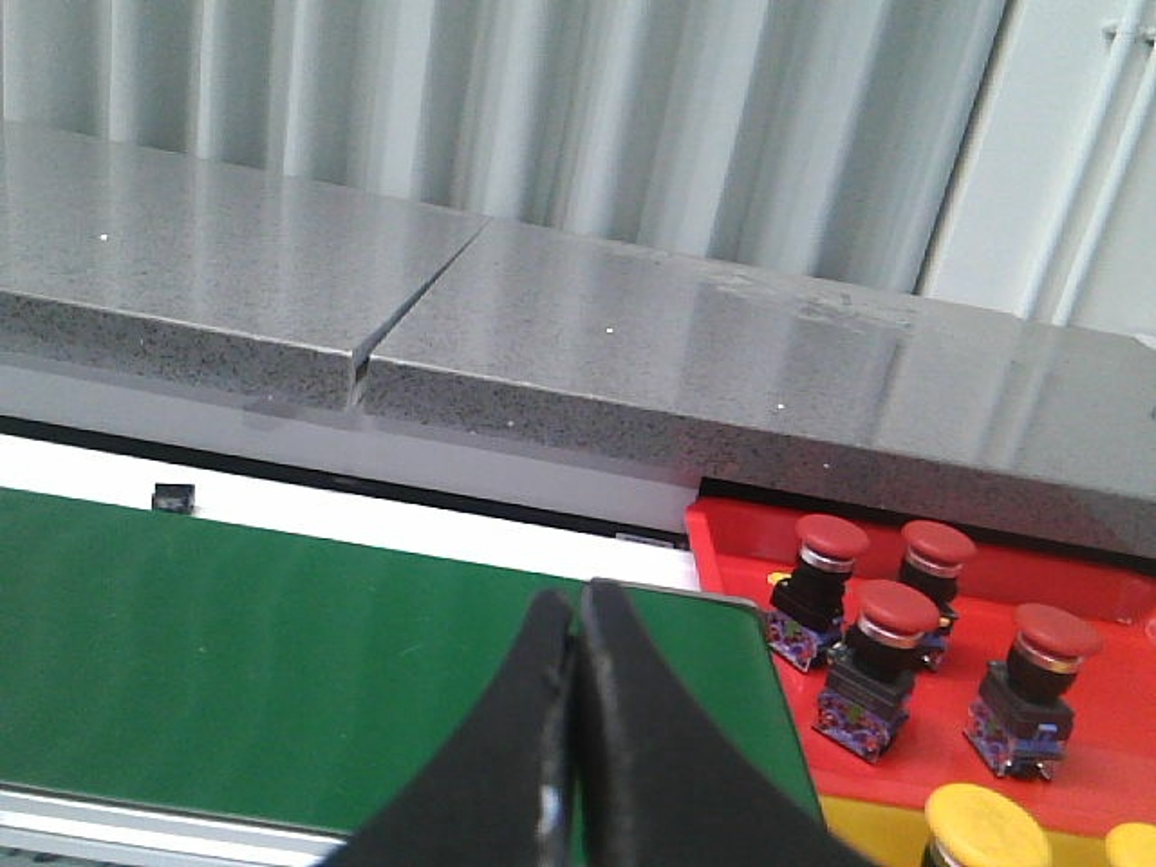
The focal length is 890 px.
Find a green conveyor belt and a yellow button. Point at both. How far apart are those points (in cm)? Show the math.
Green conveyor belt: at (194, 663), depth ≈ 29.7 cm
Yellow button: at (981, 829), depth ≈ 27.8 cm
Difference in the image plane ≈ 25.6 cm
Depth difference = 29.7 - 27.8 = 1.9 cm
Total distance = √(difference in the image plane² + depth difference²) = √(25.6² + 1.9²) = 25.7 cm
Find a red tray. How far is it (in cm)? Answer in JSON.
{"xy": [1102, 786], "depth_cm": 42.3}
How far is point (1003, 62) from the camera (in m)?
1.024
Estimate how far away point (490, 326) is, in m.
0.642
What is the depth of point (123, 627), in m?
0.307
